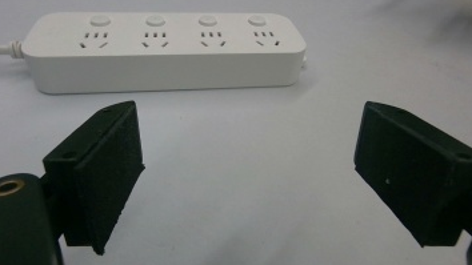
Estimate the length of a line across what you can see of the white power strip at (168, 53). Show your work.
Actual size ≈ 19.8 cm
Endpoints: (22, 53), (304, 53)
Apparent size = 304 − 22 = 282 px
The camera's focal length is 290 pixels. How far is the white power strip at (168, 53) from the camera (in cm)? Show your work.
Distance from the camera = focal length × actual size ÷ apparent size = 290 × 19.8 ÷ 282 = 20.4 cm
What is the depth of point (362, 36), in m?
0.314
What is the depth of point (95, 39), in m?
0.211
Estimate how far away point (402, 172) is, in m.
0.083
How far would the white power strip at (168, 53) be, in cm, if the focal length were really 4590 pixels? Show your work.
Distance from the camera = focal length × actual size ÷ apparent size = 4590 × 19.8 ÷ 282 = 322.3 cm
